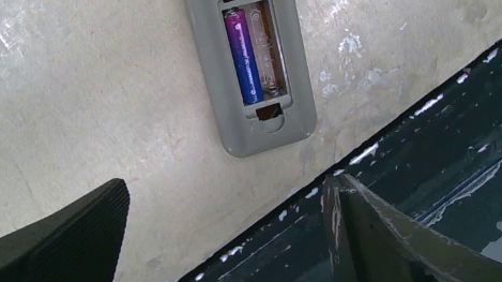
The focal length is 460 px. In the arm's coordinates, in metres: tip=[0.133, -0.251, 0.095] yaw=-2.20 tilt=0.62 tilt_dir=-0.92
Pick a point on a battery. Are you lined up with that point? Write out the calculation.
Battery: pixel (234, 16)
Where the gripper would land if it went straight down: (203, 110)
Offset right in the picture ≈ 0.012 m
Offset up in the picture ≈ 0.047 m
Picture right, in the arm's axes = (cos(yaw), sin(yaw)) = (cos(-2.20), sin(-2.20)) = (-0.589, -0.808)
Picture up, in the arm's axes = (-sin(yaw), cos(yaw)) = (0.808, -0.589)
Move = offset right × picture right + offset up × picture up = 0.012 × (-0.589, -0.808) + 0.047 × (0.808, -0.589) = (0.031, -0.037) m
New position = tip + move = (0.133, -0.251) + (0.031, -0.037) = (0.164, -0.288) m
Distance to move = √(0.031² + (-0.037)²) = 0.048 m
Lined up (within 0.02 m)? 0.048 ≥ 0.02, so no
